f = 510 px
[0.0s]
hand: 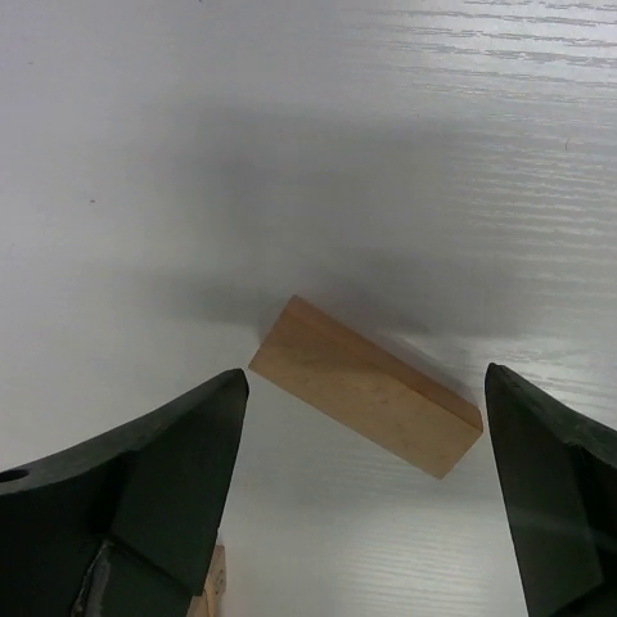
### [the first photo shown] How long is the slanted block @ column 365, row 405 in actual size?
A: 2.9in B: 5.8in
A

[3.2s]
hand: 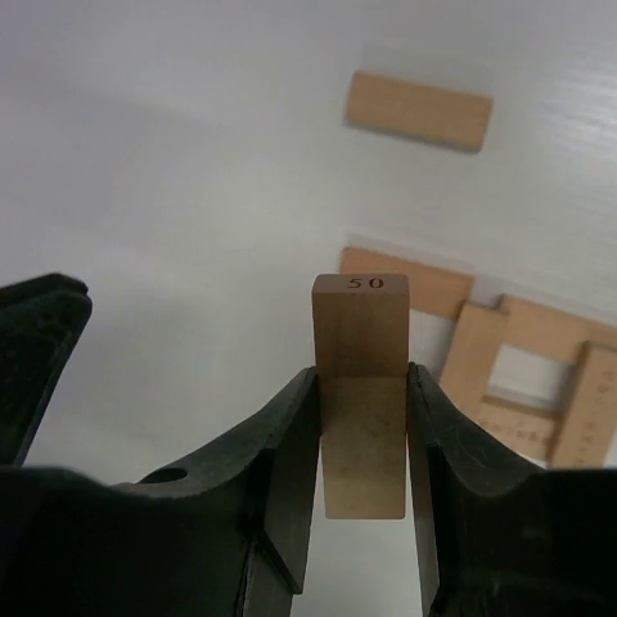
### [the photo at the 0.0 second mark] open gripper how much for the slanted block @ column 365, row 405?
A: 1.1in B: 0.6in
A

